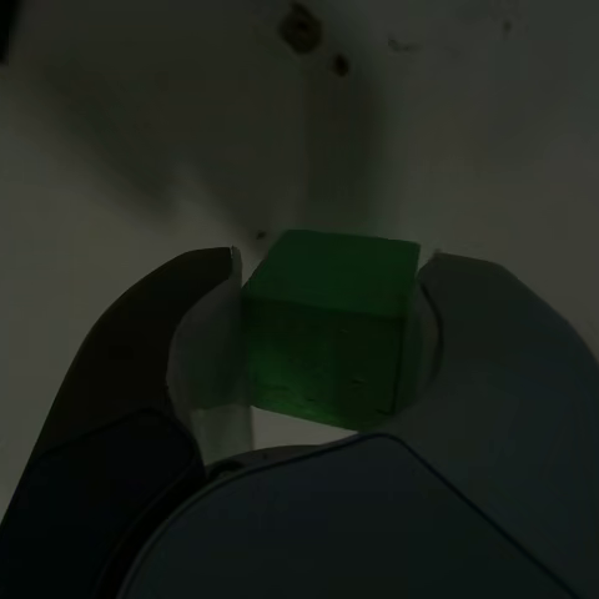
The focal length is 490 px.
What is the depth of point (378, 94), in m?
0.13
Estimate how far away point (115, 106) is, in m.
0.16
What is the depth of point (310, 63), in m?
0.14
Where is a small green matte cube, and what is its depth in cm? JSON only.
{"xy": [327, 300], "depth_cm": 10.7}
